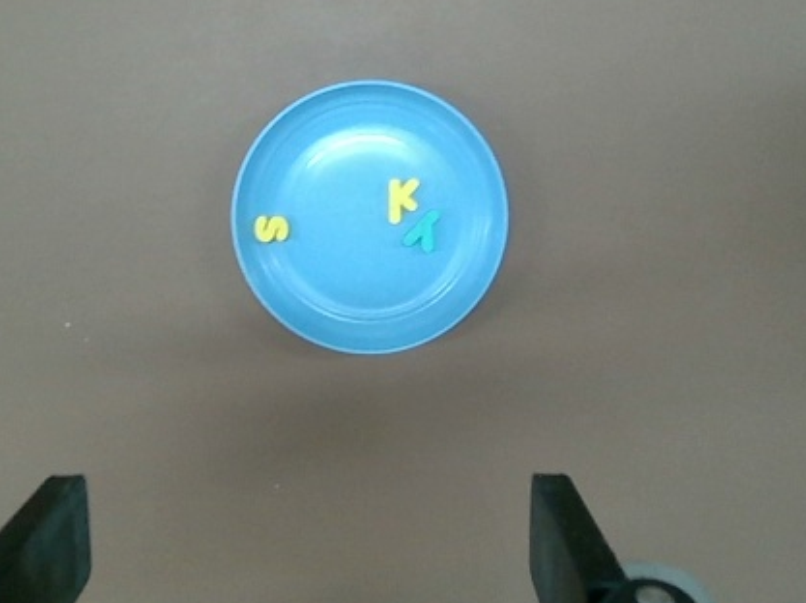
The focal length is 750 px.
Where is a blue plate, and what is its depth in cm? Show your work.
Position in the image: (368, 258)
Endpoints: (232, 217), (507, 217)
Size in pixels = 507 − 232 = 275 px
Physical size ≈ 19.7 cm
Distance from the camera = focal length × physical size / size in pixels = 750 × 19.7 / 275 = 53.7 cm
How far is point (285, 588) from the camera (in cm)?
58.5
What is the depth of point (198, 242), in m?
0.560
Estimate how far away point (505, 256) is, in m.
0.565
